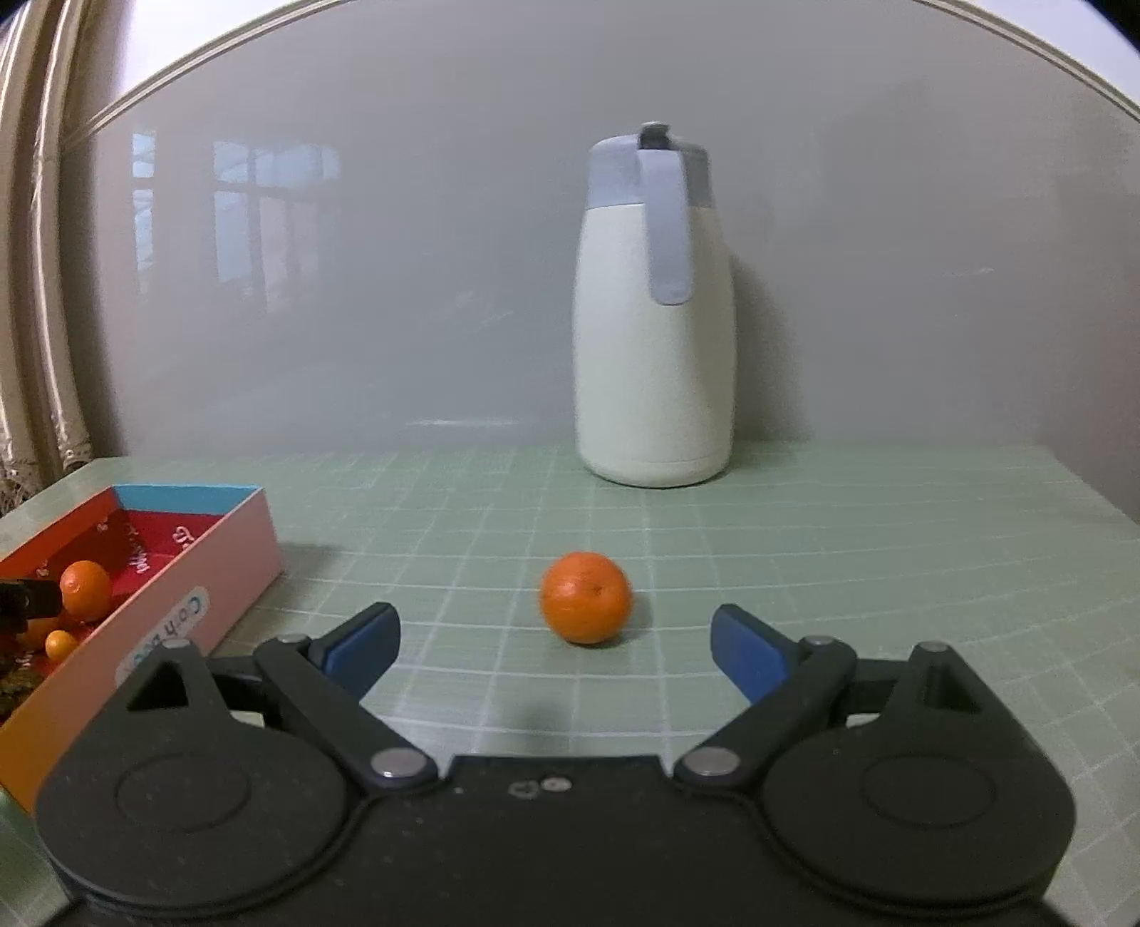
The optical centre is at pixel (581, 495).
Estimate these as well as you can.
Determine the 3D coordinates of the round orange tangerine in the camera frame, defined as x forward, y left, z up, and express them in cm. (23.1, -1.0, -4.8)
